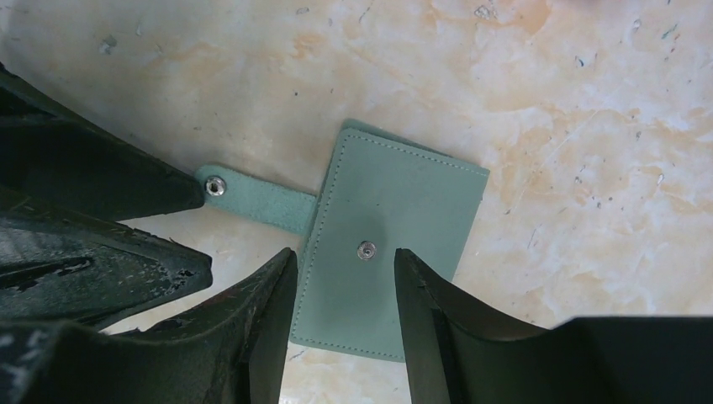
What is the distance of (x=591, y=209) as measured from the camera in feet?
0.665

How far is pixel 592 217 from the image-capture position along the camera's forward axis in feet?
0.668

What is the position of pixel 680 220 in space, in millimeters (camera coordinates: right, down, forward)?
(191, 10, 212)

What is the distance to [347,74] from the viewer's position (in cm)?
17.2

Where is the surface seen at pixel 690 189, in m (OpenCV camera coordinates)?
(0.194, -0.008, 0.209)

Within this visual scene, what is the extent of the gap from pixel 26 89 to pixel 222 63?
0.071m

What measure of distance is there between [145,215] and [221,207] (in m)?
0.032

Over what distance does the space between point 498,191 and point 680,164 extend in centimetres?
11.1

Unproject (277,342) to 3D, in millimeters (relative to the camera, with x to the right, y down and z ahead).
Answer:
(-24, 42, 110)

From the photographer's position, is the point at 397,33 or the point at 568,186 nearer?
the point at 397,33

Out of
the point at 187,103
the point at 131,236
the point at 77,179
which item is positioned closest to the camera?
the point at 131,236

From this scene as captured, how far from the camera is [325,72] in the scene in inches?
6.70

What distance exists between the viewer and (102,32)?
0.155 meters

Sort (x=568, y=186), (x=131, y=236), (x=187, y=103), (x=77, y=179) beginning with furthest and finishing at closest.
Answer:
(x=568, y=186) > (x=187, y=103) > (x=77, y=179) > (x=131, y=236)

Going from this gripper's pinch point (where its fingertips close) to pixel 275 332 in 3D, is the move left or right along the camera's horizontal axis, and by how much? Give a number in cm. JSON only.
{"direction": "left", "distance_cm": 2.0}

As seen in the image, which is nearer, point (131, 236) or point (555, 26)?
point (131, 236)

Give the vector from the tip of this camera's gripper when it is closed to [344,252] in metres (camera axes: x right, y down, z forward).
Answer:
(-0.002, 0.002, 0.022)

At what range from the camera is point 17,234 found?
0.287 ft

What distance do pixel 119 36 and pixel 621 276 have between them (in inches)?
11.45

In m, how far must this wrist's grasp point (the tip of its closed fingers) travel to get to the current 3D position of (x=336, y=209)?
0.026

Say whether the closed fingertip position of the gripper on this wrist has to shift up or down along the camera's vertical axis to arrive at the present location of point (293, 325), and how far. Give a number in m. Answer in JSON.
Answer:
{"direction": "down", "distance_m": 0.037}

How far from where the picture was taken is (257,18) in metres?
0.162

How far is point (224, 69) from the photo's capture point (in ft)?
0.538

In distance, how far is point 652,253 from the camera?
8.41 inches

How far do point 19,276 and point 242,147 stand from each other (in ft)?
0.317

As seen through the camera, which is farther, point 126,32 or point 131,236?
point 126,32

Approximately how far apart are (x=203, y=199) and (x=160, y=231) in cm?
2.8
